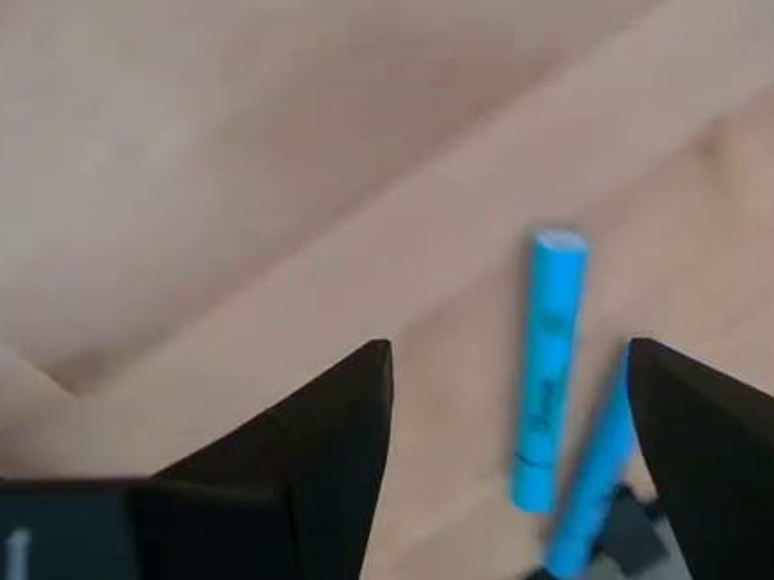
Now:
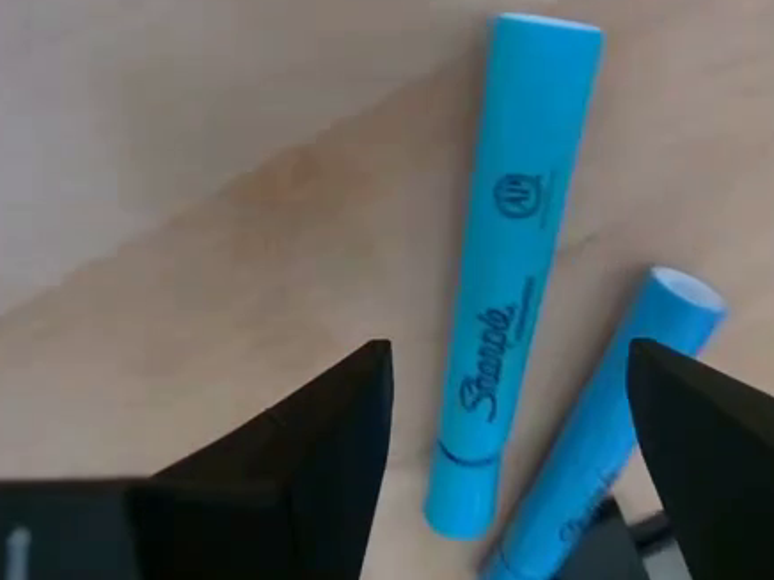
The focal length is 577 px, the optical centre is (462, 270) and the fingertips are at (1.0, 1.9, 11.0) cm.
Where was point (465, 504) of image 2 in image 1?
[538, 491]
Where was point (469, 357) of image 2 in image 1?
[537, 406]
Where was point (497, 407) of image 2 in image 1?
[551, 432]
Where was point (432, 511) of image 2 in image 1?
[518, 496]
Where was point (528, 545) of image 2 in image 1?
[578, 514]
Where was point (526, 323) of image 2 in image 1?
[562, 387]
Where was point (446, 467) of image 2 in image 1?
[525, 468]
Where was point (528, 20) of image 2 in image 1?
[549, 245]
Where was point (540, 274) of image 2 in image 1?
[568, 361]
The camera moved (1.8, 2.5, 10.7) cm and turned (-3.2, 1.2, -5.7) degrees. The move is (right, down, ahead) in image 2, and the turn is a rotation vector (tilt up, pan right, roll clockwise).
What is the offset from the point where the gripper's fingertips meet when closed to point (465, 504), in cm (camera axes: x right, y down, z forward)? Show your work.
Match in image 1: (538, 491)
Lens distortion: small
Without the rotation = (538, 491) rotated by (3.2, -1.2, 5.7) degrees = (504, 460)
Disparity in y = 460 - 504 = -44 px
Pixels from centre = 460 - 270 = 190 px
Depth = (focal length * move down - pixels from centre * move ahead) / disparity = (577 * 2.5 - 190 * 10.7) / (-44) = (1442.5 - 2033) / (-44) = -590.5 / (-44) = 13.4 cm
Right of the camera = (x - centre x) * depth / focal length = (465 - 462) * 13.4 / 577 = 0.1 cm
Down from the camera = (y - centre y) * depth / focal length = (504 - 270) * 13.4 / 577 = 5.4 cm
Offset = (right, down, depth) - fingertips = (0.1, 5.4, 13.4) - (1.0, 1.9, 11.0) = (-0.9, 3.5, 2.4) cm
Between the fingers? no
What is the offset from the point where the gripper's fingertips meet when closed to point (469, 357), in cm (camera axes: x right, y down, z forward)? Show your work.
Match in image 1: (537, 406)
Lens distortion: small
Without the rotation = (537, 406) rotated by (3.2, -1.2, 5.7) degrees = (512, 378)
Disparity in x = 512 - 469 = 43 px
Pixels from centre = 512 - 462 = 50 px
Depth = (focal length * move right - pixels from centre * move ahead) / disparity = (577 * 1.8 - 50 * 10.7) / 43 = (1038.6 - 535) / 43 = 503.6 / 43 = 11.7 cm
Right of the camera = (x - centre x) * depth / focal length = (469 - 462) * 11.7 / 577 = 0.1 cm
Down from the camera = (y - centre y) * depth / focal length = (357 - 270) * 11.7 / 577 = 1.8 cm
Offset = (right, down, depth) - fingertips = (0.1, 1.8, 11.7) - (1.0, 1.9, 11.0) = (-0.9, -0.1, 0.7) cm
Between the fingers? maybe
